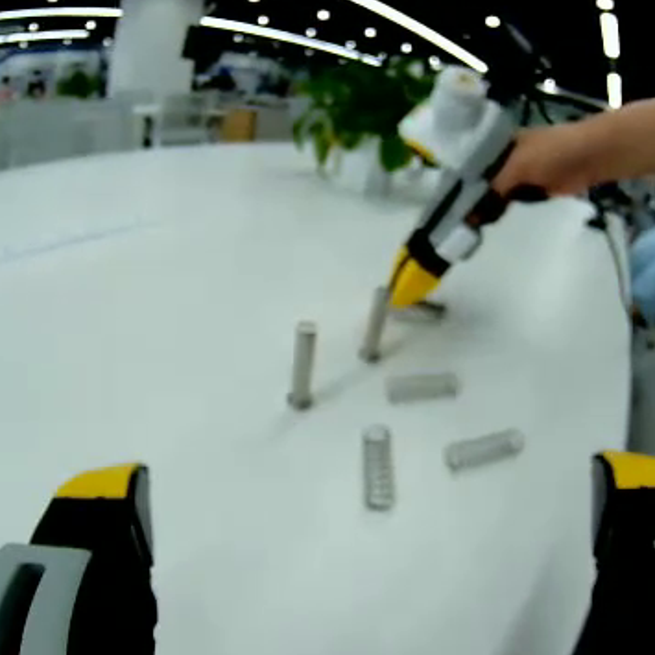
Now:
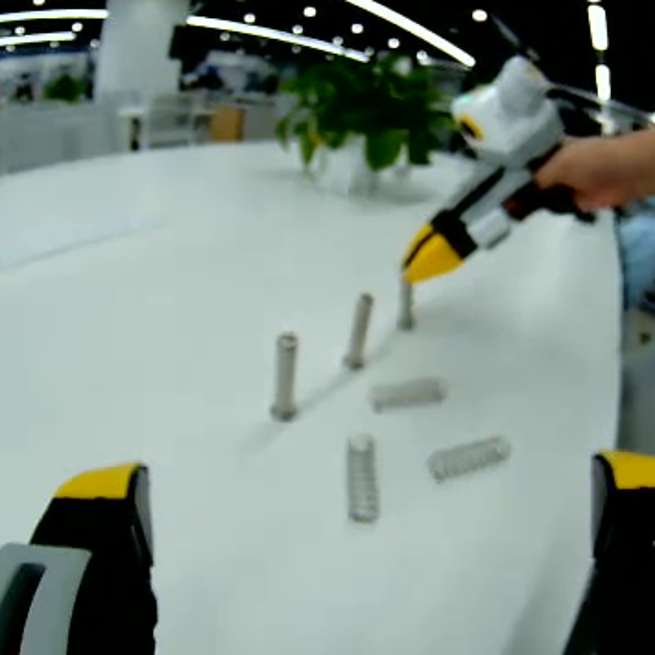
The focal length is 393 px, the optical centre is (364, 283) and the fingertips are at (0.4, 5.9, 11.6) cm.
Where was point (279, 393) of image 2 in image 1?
[297, 383]
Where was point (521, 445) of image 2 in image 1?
[534, 439]
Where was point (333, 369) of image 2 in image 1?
[350, 361]
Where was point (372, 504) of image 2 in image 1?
[387, 493]
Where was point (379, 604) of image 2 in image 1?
[392, 594]
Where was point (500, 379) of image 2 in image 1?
[513, 375]
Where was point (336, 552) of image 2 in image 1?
[348, 543]
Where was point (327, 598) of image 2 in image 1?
[340, 588]
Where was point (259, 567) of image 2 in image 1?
[271, 556]
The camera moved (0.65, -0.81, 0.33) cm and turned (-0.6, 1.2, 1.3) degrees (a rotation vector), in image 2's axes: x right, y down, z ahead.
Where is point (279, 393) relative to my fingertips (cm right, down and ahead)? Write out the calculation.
In image 1: (297, 383)
Lens distortion: too large to triangulate
Depth by eye: about 22.2 cm
Right of the camera: about -5.0 cm
Down from the camera: about 6.5 cm
Offset = (right, down, depth) - fingertips = (-5.0, 6.5, 22.2) - (0.4, 5.9, 11.6) = (-5.4, 0.6, 10.6) cm
Is that point where the fingertips would close? no
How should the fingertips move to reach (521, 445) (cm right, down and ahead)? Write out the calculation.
In image 1: (534, 439)
Lens distortion: noticeable, but triangulation still works here
Without the rotation = (534, 439) rotated by (0.6, -1.2, -1.3) degrees = (527, 429)
Shift in y = 429 - 445 = -16 px
Pixels from centre = 429 - 283 = 146 px
Depth = (focal length * move down - pixels from centre * move ahead) / shift = (393 * (-0.81) - 146 * 0.33) / (-16) = (-318.33 - 48.18) / (-16) = -366.51 / (-16) = 22.9 cm
Right of the camera: about 10.3 cm
Down from the camera: about 10.7 cm
Offset = (right, down, depth) - fingertips = (10.3, 10.7, 22.9) - (0.4, 5.9, 11.6) = (9.9, 4.8, 11.3) cm
Is that point where the fingertips would close? no
